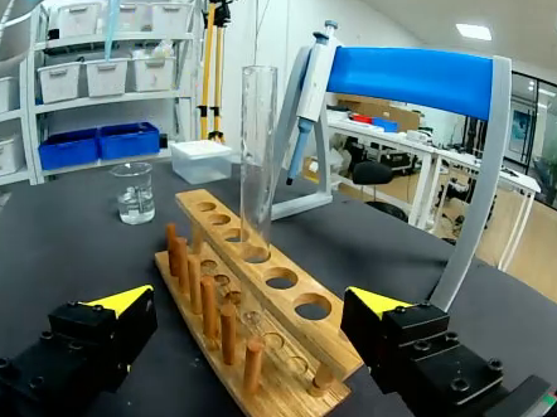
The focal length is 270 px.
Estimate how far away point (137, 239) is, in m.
0.346
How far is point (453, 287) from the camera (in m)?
0.184
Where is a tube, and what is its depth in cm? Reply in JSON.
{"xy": [258, 78], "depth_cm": 13.2}
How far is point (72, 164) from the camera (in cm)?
143.4
